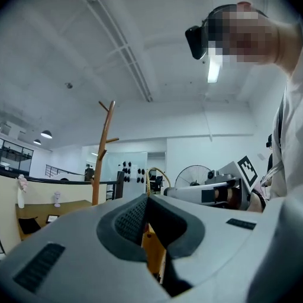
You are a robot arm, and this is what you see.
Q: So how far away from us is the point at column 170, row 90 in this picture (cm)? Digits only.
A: 225.4
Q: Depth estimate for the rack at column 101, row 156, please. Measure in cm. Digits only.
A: 42.3
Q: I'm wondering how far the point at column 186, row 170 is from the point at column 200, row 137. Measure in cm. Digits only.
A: 99.4
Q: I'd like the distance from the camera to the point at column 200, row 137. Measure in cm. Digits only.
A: 197.9
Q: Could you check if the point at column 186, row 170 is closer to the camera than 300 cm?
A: yes
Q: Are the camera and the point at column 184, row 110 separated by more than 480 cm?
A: no
